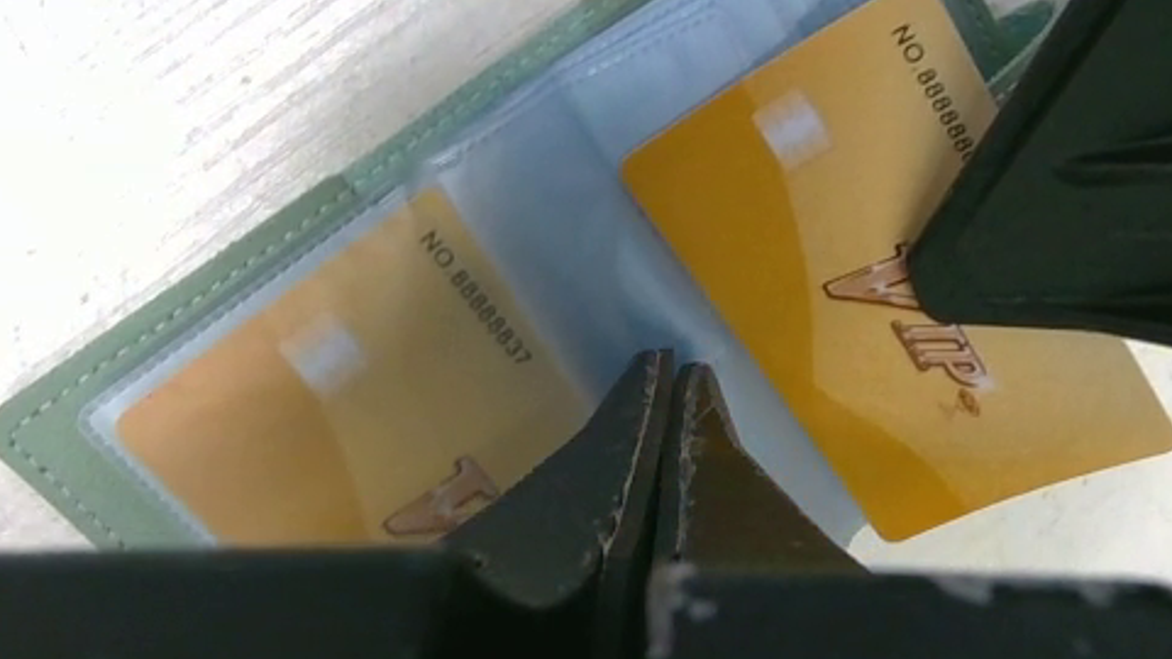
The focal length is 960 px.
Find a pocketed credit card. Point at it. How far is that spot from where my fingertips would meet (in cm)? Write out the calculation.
Where the fingertips would meet: at (673, 382), depth ≈ 14.9 cm
Pocketed credit card: at (794, 189), depth ≈ 14.5 cm
Forward = object depth - fingertip depth = 14.5 - 14.9 = -0.4 cm
Right of the fingertips ≈ 1.8 cm
Down from the fingertips ≈ -3.0 cm
Straight-line distance = √(forward² + right² + down²) = √((-0.4)² + 1.8² + (-3.0)²) = 3.5 cm
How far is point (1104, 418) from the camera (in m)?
0.148
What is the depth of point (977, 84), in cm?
13.3
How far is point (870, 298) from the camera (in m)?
0.149
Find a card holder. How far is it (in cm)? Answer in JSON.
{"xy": [523, 150], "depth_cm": 14.0}
